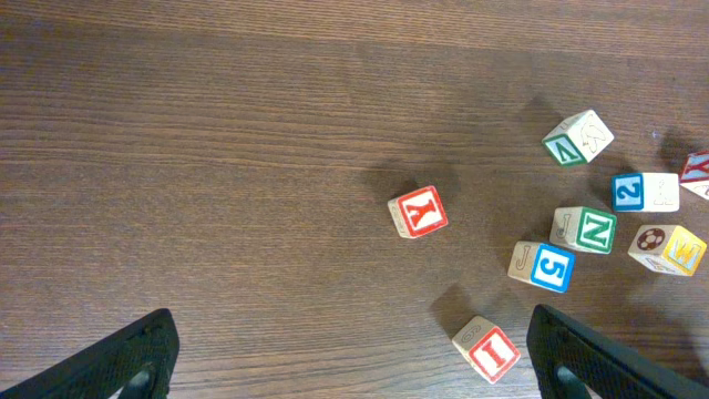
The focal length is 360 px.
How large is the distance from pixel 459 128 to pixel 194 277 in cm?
23.6

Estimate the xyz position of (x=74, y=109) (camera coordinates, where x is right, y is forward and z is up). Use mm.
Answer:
(-207, 261, 68)

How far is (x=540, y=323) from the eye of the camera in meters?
0.090

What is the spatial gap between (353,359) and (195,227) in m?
0.154

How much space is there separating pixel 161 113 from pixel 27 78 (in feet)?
0.317

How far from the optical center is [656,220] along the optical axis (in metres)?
0.310

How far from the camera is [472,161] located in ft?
0.963

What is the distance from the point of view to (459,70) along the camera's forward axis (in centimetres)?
29.8

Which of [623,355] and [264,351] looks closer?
[623,355]

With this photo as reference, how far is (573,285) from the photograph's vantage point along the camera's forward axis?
0.296 metres

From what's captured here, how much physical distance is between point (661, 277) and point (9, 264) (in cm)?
50.9

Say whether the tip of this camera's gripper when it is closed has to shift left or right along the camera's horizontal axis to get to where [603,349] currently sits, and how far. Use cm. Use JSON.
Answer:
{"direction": "right", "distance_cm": 5.0}

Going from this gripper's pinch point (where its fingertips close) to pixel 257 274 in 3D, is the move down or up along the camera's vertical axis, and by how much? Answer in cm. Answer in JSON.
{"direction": "down", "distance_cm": 2.1}

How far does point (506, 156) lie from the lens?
29.7 cm

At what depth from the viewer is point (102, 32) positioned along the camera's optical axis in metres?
0.267

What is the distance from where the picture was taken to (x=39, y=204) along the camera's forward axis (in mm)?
254

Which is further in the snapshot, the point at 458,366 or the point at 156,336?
the point at 458,366

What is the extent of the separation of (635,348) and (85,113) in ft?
1.554

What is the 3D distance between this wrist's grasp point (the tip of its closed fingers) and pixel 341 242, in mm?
182

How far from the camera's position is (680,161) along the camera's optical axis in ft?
1.037

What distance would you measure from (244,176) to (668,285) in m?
0.366

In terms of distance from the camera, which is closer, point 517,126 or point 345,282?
point 345,282

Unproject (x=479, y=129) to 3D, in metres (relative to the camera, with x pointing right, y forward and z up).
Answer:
(0.101, 0.296, 0.059)

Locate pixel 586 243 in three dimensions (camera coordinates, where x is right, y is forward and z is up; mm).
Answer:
(172, 266, -31)

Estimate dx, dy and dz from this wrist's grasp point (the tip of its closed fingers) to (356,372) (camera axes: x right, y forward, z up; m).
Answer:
(0.001, 0.175, -0.096)
